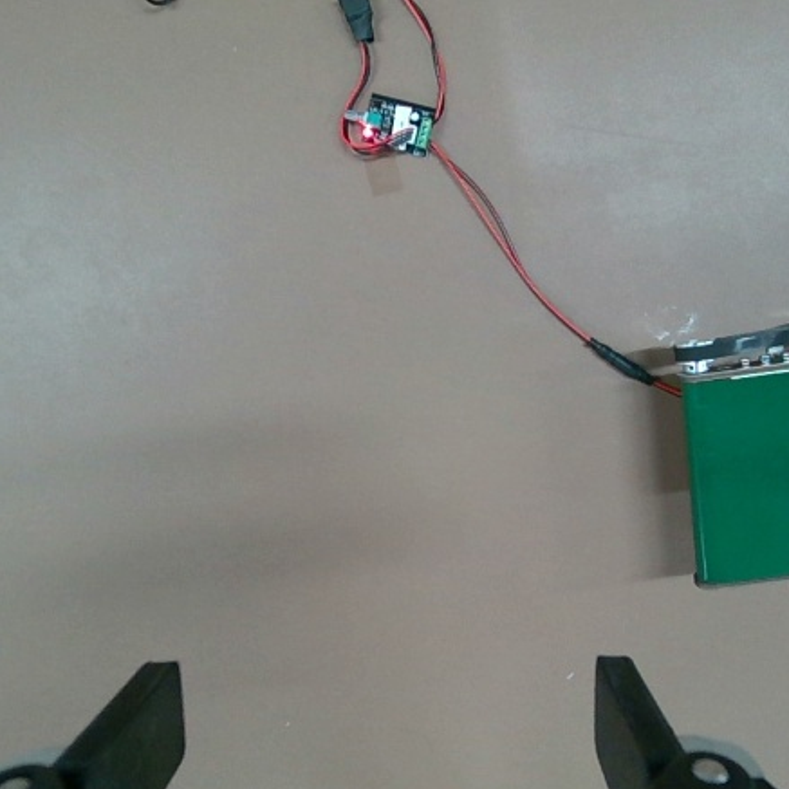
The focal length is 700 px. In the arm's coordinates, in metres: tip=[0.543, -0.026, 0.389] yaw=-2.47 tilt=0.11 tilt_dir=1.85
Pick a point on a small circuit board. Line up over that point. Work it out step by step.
Small circuit board: pixel (389, 118)
Spot straight below the gripper: (445, 393)
Gap right in the image: about -0.037 m
Gap up in the image: about 0.206 m
Image right, in the arm's axes = (cos(yaw), sin(yaw)) = (cos(-2.47), sin(-2.47)) = (-0.783, -0.622)
Image up, in the arm's axes = (-sin(yaw), cos(yaw)) = (0.622, -0.783)
Move = gap right * image right + gap up * image up = -0.037 * (-0.783, -0.622) + 0.206 * (0.622, -0.783) = (0.157, -0.138) m
Target = tip + move = (0.543, -0.026) + (0.157, -0.138) = (0.700, -0.164) m
Length of the move = sqrt(0.157^2 + (-0.138)^2) = 0.209 m
Lined up before moving (within 0.02 m)? 0.209 >= 0.02, so no
